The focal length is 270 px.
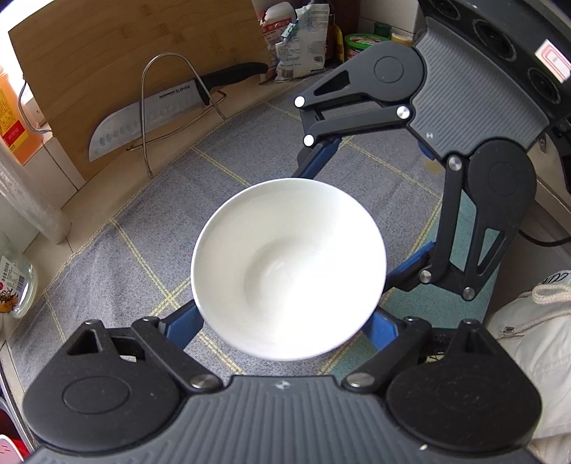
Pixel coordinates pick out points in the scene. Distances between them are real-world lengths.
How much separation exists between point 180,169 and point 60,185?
0.205 meters

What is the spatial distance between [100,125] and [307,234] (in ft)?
0.898

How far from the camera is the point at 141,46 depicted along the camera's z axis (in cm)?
23.1

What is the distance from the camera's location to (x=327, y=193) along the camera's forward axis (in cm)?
15.7

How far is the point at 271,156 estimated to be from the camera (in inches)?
12.99

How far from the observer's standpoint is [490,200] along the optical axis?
98mm

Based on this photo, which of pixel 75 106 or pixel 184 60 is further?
pixel 184 60

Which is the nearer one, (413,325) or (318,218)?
(413,325)

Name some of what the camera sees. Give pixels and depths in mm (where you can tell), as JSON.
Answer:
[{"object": "white jacket", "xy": [535, 339]}, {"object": "wooden cutting board", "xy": [107, 54], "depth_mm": 206}, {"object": "knife", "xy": [160, 109], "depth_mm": 288}, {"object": "grey checked cloth", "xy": [150, 221], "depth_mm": 286}]

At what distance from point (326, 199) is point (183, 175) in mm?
229

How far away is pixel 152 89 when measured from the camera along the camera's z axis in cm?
26.8

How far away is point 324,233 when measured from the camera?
168 mm

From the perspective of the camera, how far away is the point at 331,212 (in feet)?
0.529

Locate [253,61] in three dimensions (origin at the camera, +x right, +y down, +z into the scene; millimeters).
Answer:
(-47, -283, 353)

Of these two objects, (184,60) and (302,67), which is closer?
(184,60)

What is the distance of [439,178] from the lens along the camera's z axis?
30.6 centimetres

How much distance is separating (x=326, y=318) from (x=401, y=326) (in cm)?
5.0

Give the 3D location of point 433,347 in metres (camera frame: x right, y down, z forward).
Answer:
(0.059, 0.042, 0.087)
